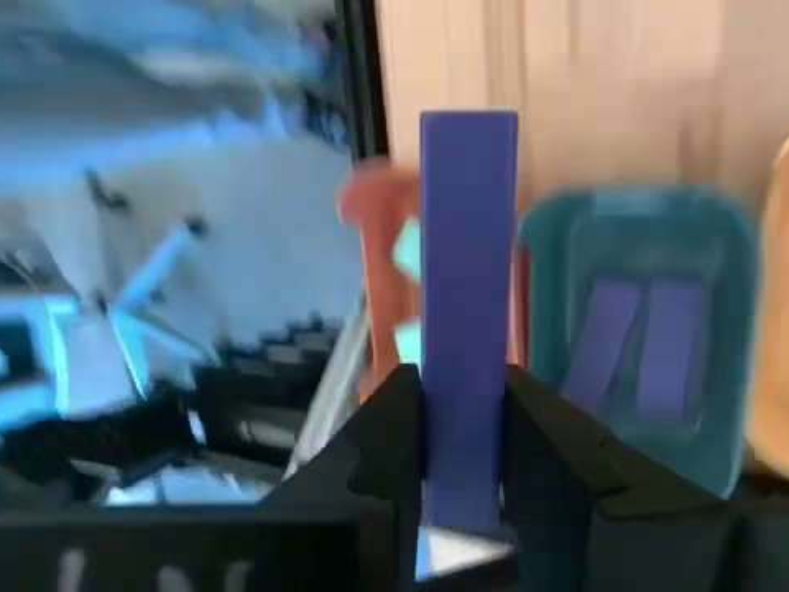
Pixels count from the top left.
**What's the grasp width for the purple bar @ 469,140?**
~13 millimeters

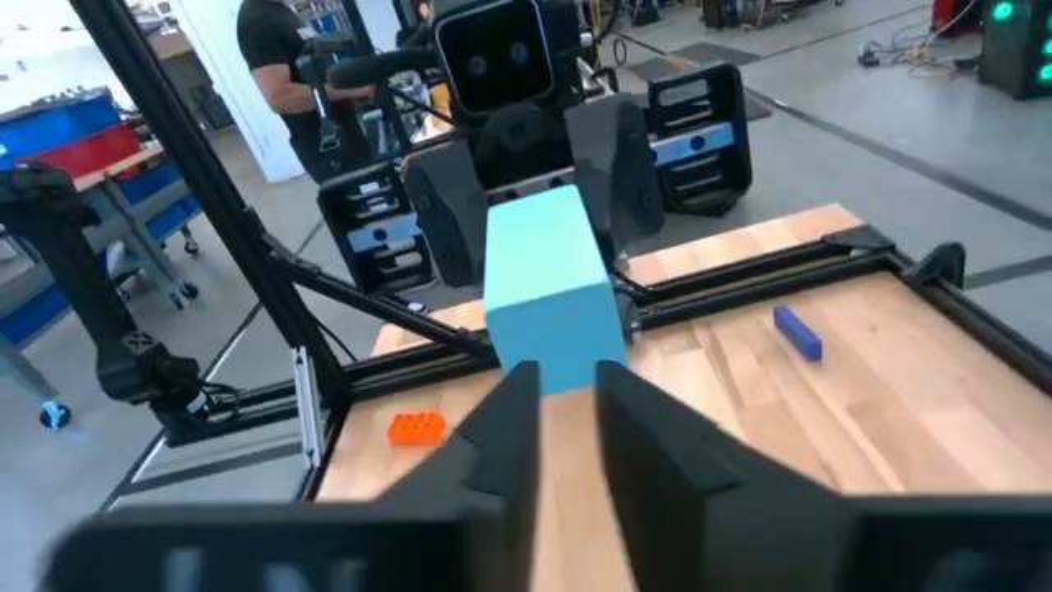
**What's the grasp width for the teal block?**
~29 millimeters

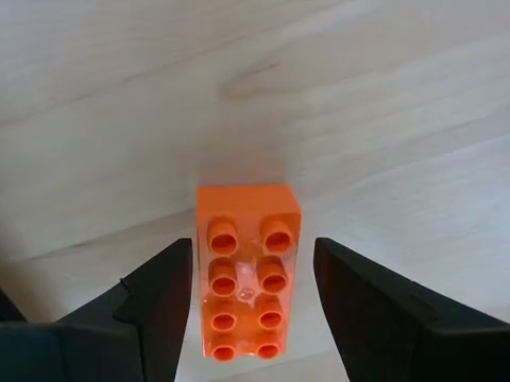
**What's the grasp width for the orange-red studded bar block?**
~28 millimeters

